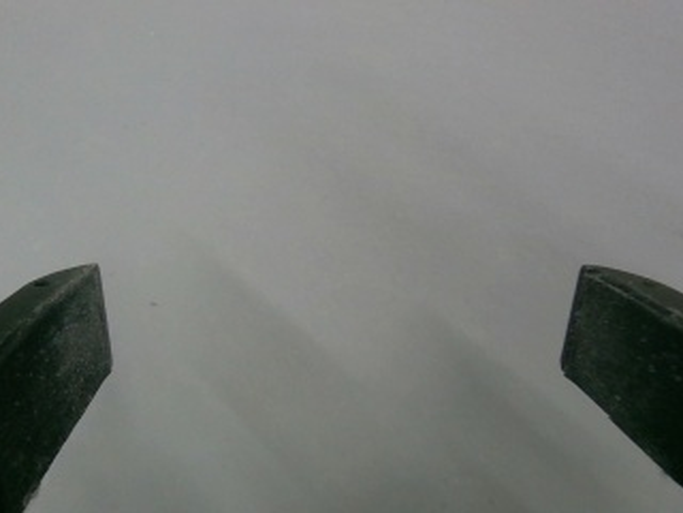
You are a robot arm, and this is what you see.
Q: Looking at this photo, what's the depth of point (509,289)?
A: Roughly 12.9 centimeters.
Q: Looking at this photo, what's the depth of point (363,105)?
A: Roughly 15.3 centimeters.
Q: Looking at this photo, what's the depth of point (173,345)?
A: Roughly 11.9 centimeters.
